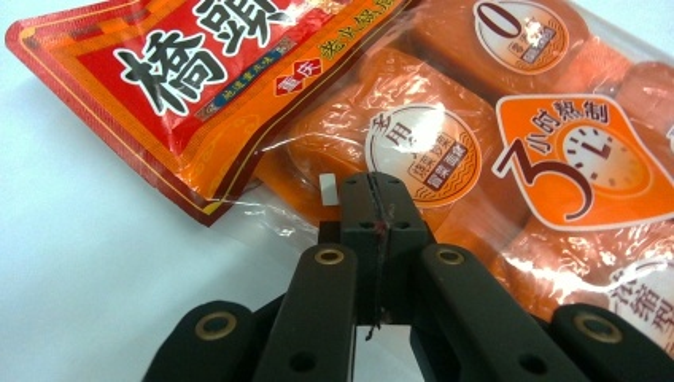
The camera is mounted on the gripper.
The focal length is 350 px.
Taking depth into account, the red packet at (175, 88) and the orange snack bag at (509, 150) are 10.1 cm apart.
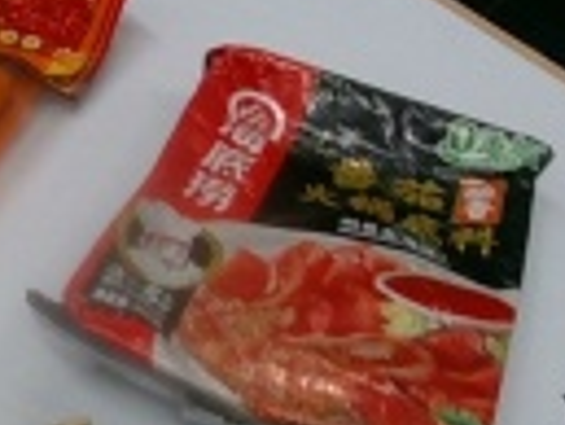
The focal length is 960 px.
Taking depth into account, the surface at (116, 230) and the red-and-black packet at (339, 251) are 8.1 cm apart.
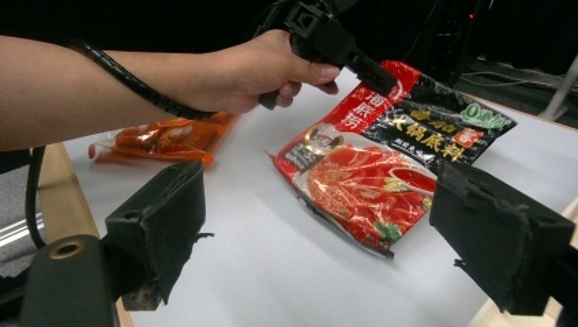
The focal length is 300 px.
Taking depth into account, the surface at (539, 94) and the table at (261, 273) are 201.2 cm apart.
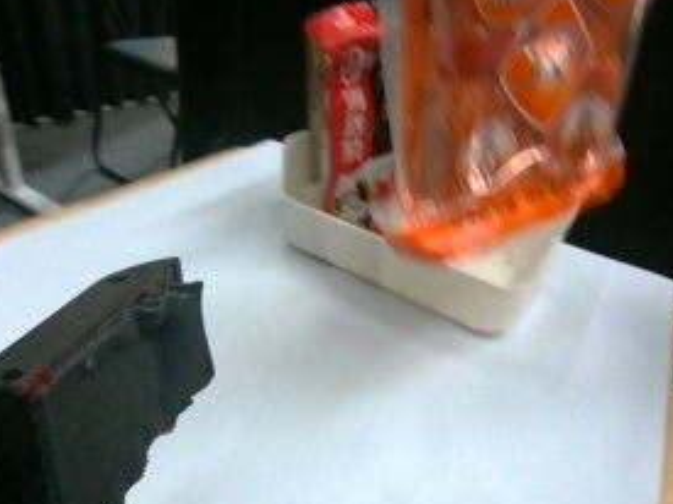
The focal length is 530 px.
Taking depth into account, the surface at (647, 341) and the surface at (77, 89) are 254.9 cm apart.
